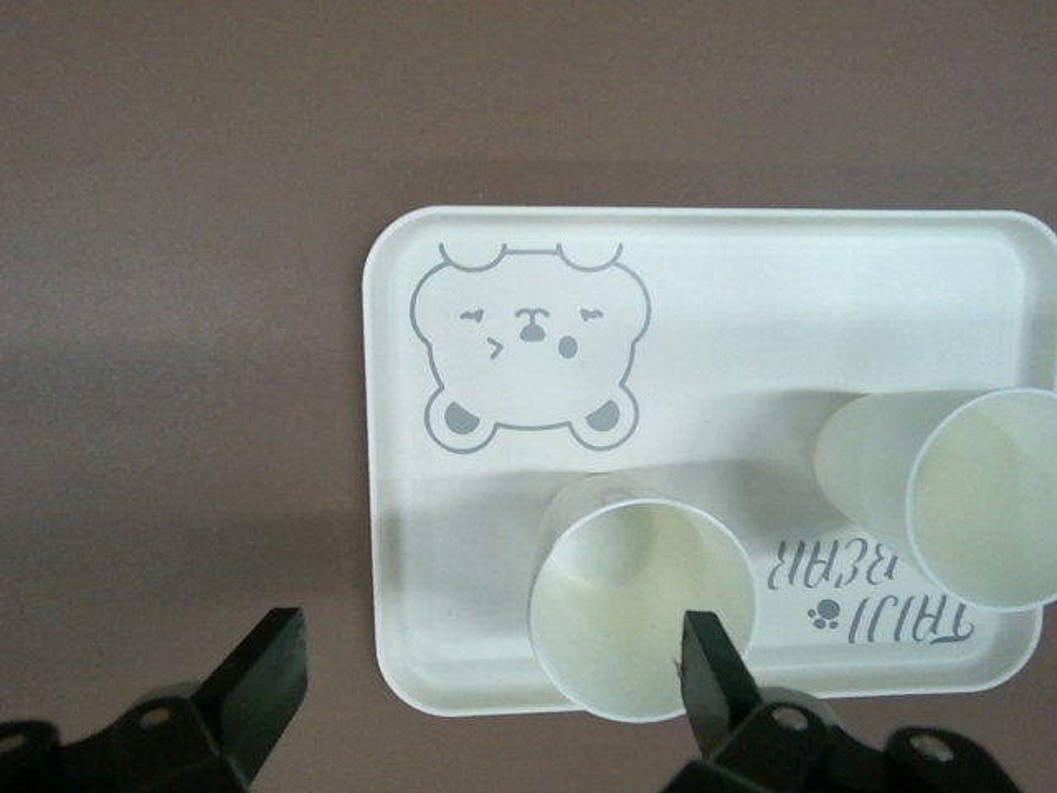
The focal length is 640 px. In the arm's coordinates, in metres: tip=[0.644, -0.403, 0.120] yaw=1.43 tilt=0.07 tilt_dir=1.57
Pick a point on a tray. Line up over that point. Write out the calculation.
Tray: at (742, 281)
Spot straight below the gripper: (492, 522)
Error right in the picture: about 0.112 m
Error up in the picture: about 0.105 m
Picture right, in the arm's axes = (cos(yaw), sin(yaw)) = (cos(1.43), sin(1.43)) = (0.140, 0.990)
Picture up, in the arm's axes = (-sin(yaw), cos(yaw)) = (-0.990, 0.140)
Move = error right * picture right + error up * picture up = 0.112 * (0.140, 0.990) + 0.105 * (-0.990, 0.140) = (-0.088, 0.126) m
Goal = tip + move = (0.644, -0.403) + (-0.088, 0.126) = (0.556, -0.277) m
Distance to move = sqrt((-0.088)^2 + 0.126^2) = 0.154 m
Already lined up (within 0.02 m)? 0.154 >= 0.02, so no
